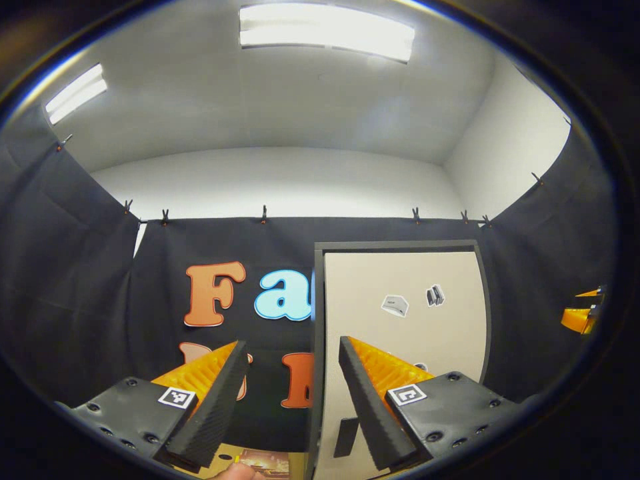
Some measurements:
the surface at (x=149, y=227) to the surface at (x=417, y=204) dist:
188.9 cm
depth of the surface at (x=153, y=252):
78.9 cm
range to the surface at (x=417, y=204):
164.2 cm
